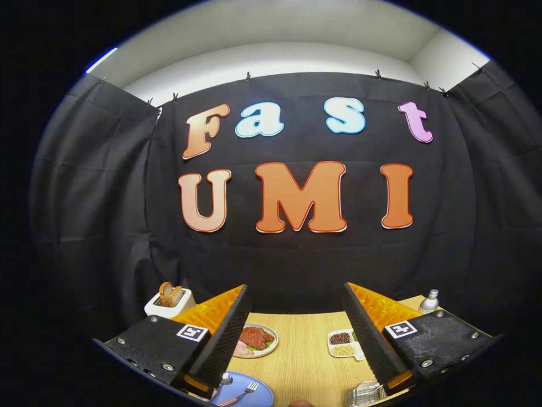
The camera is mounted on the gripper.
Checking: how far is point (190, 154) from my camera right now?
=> The depth at point (190, 154) is 0.857m.
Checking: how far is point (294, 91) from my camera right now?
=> The depth at point (294, 91) is 0.753m.
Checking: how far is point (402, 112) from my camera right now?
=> The depth at point (402, 112) is 0.629m.
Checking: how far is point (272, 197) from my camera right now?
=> The depth at point (272, 197) is 0.742m.
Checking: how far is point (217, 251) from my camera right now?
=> The depth at point (217, 251) is 0.796m.
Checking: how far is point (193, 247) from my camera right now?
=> The depth at point (193, 247) is 0.832m.
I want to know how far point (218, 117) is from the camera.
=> The distance between the camera and point (218, 117) comes out to 0.837m.
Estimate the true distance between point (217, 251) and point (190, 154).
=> Point (217, 251) and point (190, 154) are 0.563m apart.
